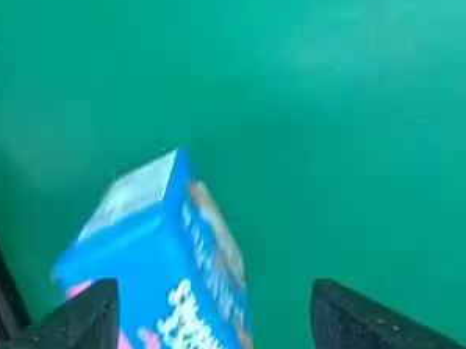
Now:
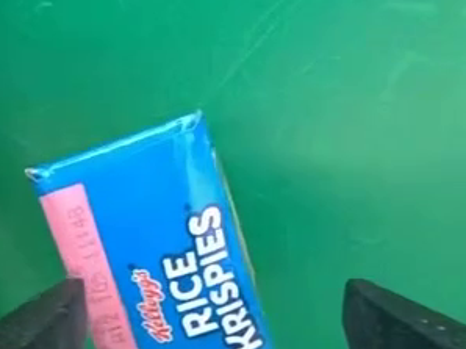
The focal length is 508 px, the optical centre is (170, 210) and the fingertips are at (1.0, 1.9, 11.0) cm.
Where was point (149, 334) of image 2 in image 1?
out of view
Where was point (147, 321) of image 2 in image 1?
out of view
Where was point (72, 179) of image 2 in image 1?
[85, 274]
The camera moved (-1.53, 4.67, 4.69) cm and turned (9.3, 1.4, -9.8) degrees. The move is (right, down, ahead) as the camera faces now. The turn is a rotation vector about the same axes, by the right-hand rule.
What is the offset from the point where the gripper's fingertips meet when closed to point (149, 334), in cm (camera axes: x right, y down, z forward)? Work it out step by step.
Match in image 1: out of view, so can't triangulate
Estimated depth ≈ 11.7 cm
Right of the camera = (x − centre x) × depth / focal length = (149 − 170) × 11.7 / 508 = -0.5 cm
Down from the camera = (y − centre y) × depth / focal length = (334 − 210) × 11.7 / 508 = 2.9 cm
From the fingertips = (right, down, depth) − fingertips = (-0.5, 2.9, 11.7) − (1.0, 1.9, 11.0) = (-1.5, 1.0, 0.7) cm
Would closing now pinch that exact spot? maybe
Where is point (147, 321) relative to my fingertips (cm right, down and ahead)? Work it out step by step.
Match in image 1: out of view, so can't triangulate
Estimated depth ≈ 11.6 cm
Right of the camera = (x − centre x) × depth / focal length = (147 − 170) × 11.6 / 508 = -0.5 cm
Down from the camera = (y − centre y) × depth / focal length = (321 − 210) × 11.6 / 508 = 2.5 cm
From the fingertips = (right, down, depth) − fingertips = (-0.5, 2.5, 11.6) − (1.0, 1.9, 11.0) = (-1.5, 0.6, 0.6) cm
Would closing now pinch that exact spot? yes
